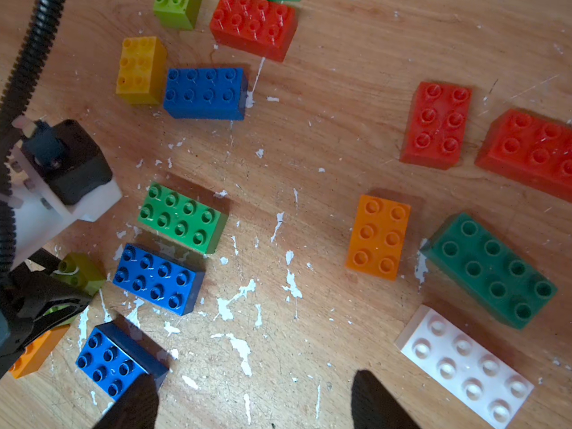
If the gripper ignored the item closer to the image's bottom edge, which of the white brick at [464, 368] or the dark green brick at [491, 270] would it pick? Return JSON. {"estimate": "the dark green brick"}
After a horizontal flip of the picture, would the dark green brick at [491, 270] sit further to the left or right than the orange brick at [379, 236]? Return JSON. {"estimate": "left"}
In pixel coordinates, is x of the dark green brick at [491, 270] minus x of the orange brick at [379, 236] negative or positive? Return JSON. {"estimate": "positive"}
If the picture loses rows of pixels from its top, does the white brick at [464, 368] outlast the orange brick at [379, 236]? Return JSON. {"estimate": "yes"}
